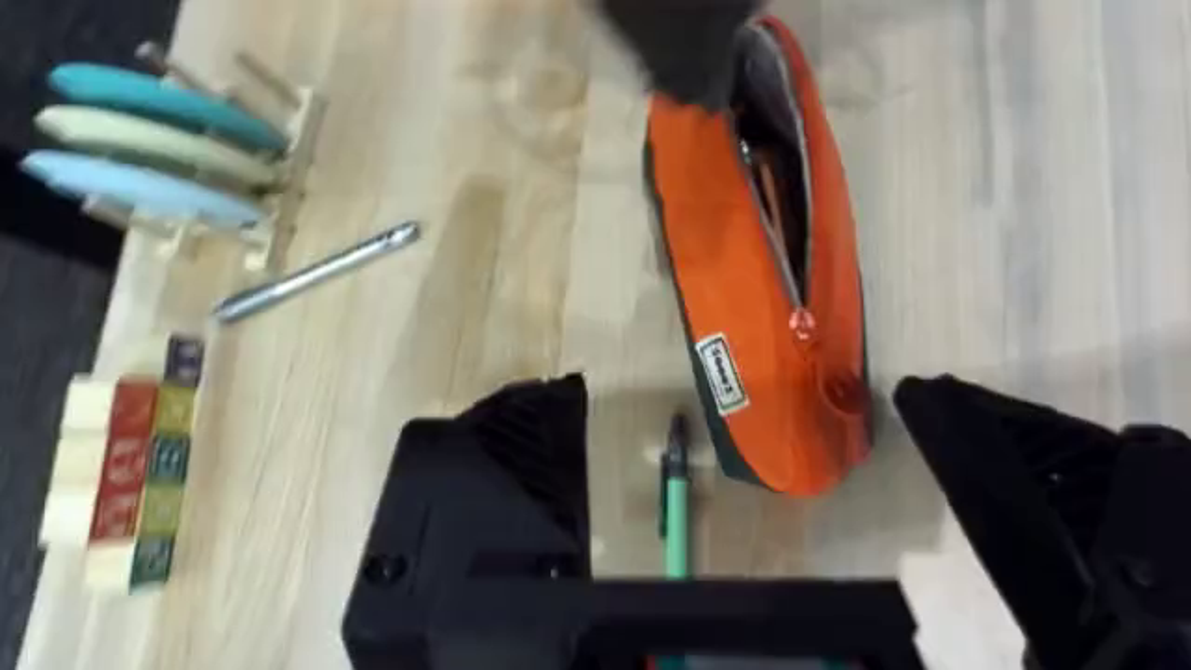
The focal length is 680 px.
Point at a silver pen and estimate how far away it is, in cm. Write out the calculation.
Pixel: (317, 274)
Endpoints: (214, 317), (421, 229)
Size in the image = √((421 − 214)² + (317 − 229)²) = 225 px
True size ≈ 14.4 cm
Distance from the camera = focal length × true size ÷ size in the image = 680 × 14.4 ÷ 225 = 43.5 cm
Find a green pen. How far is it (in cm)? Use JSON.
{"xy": [674, 512], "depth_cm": 34.8}
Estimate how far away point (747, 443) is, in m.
0.32
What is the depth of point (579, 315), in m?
0.39
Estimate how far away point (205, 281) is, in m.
0.44
